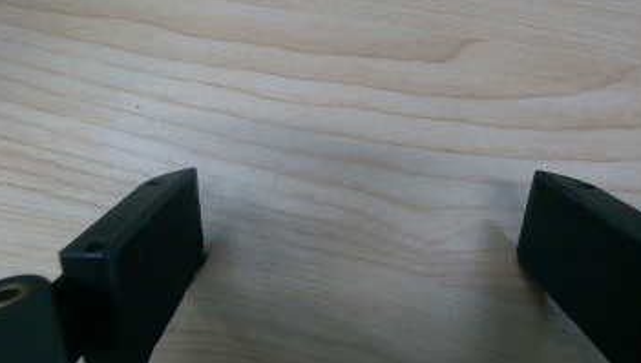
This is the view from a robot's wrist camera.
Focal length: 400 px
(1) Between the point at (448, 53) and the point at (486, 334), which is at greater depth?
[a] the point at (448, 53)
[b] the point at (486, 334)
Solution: [a] the point at (448, 53)
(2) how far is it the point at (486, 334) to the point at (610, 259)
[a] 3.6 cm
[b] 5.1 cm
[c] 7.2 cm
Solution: [a] 3.6 cm
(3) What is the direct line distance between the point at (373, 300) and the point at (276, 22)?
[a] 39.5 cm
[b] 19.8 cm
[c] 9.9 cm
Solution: [c] 9.9 cm
